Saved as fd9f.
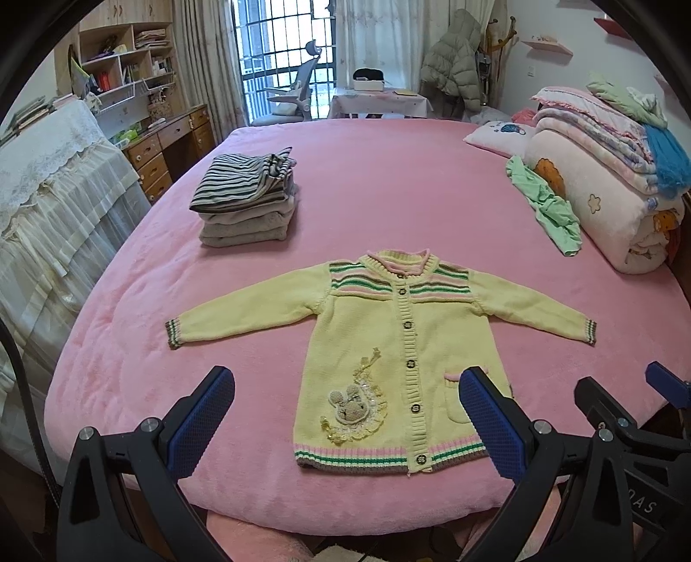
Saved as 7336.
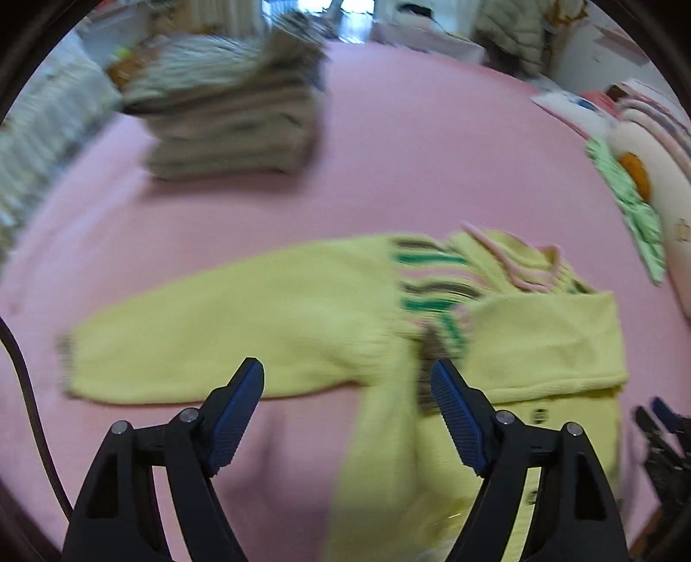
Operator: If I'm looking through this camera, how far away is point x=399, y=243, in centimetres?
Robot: Close to 21.1 centimetres.
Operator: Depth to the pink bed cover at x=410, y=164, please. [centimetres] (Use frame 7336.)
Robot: Close to 29.0 centimetres.
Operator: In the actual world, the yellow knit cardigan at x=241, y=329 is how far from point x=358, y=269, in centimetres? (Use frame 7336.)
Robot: About 9.6 centimetres, straight-line.
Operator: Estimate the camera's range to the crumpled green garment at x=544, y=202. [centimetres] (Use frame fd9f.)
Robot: Roughly 66.8 centimetres from the viewpoint.
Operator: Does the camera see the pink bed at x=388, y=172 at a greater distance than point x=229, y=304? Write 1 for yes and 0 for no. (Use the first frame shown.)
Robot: 1
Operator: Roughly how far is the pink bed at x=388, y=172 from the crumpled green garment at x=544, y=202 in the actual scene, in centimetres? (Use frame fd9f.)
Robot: Roughly 55.2 centimetres.
